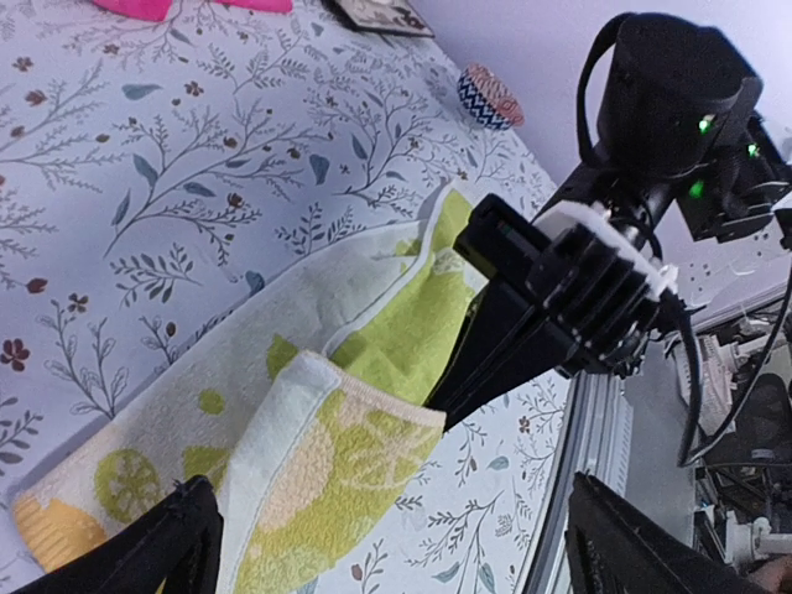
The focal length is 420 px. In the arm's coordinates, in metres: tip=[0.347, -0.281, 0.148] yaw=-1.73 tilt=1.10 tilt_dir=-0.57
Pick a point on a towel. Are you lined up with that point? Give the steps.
Towel: pixel (309, 444)
Where the gripper would land, going straight down: (274, 501)
Gap right in the image: about 0.008 m
Gap up in the image: about 0.024 m
Image right, in the arm's axes = (cos(yaw), sin(yaw)) = (cos(-1.73), sin(-1.73)) = (-0.159, -0.987)
Image up, in the arm's axes = (-sin(yaw), cos(yaw)) = (0.987, -0.159)
Move = gap right * image right + gap up * image up = 0.008 * (-0.159, -0.987) + 0.024 * (0.987, -0.159) = (0.022, -0.012) m
Target = tip + move = (0.347, -0.281) + (0.022, -0.012) = (0.369, -0.293) m
Length of the move = sqrt(0.022^2 + (-0.012)^2) = 0.025 m
Lined up (within 0.02 m)? 0.025 >= 0.02, so no
